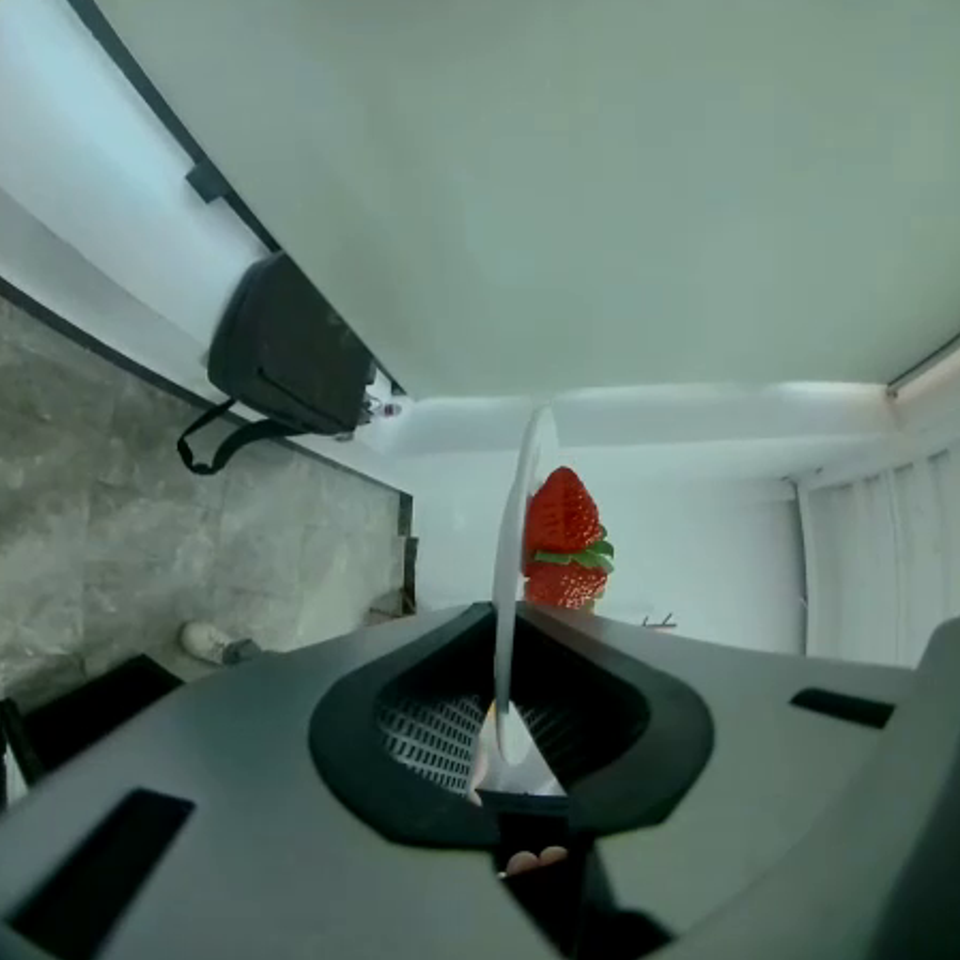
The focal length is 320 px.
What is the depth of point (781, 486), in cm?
181.6
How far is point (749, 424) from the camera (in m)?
0.98
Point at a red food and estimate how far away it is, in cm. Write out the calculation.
Position in the image: (565, 518)
Edge pixels: (553, 474), (564, 553)
Apparent size = sqrt((564 - 553)^2 + (553 - 474)^2) = 80 px
Actual size ≈ 3.2 cm
Distance from the camera = focal length * actual size / apparent size = 320 * 3.2 / 80 = 12.8 cm
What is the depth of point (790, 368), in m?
0.88
